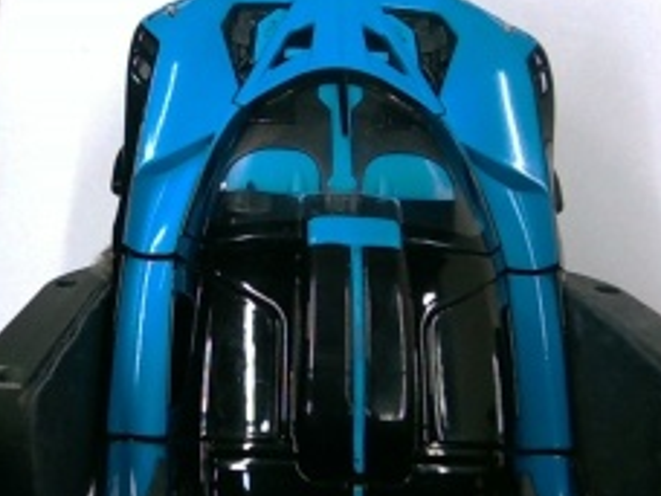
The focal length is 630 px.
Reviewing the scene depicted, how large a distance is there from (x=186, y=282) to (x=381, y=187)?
2.7 cm

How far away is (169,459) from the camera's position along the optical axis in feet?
0.219

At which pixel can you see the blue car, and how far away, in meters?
(340, 291), 0.070 meters

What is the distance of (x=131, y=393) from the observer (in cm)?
6.9

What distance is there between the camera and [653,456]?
67 mm

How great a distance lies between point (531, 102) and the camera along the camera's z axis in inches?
3.56

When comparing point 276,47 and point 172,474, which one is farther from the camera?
point 276,47

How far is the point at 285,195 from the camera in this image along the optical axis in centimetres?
8.0

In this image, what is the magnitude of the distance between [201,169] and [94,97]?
63 millimetres

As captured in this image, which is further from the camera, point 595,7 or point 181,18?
point 595,7

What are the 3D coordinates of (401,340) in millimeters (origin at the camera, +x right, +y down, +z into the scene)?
(7, 10, 70)

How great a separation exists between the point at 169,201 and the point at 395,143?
3.1 centimetres

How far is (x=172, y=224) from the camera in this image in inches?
3.04

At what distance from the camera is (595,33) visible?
0.137m

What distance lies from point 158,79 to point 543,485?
69mm

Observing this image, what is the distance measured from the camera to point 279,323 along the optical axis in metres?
0.072

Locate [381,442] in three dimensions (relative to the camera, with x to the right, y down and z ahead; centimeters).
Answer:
(0.5, 2.0, 6.6)

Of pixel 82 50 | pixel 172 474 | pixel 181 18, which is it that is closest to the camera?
pixel 172 474
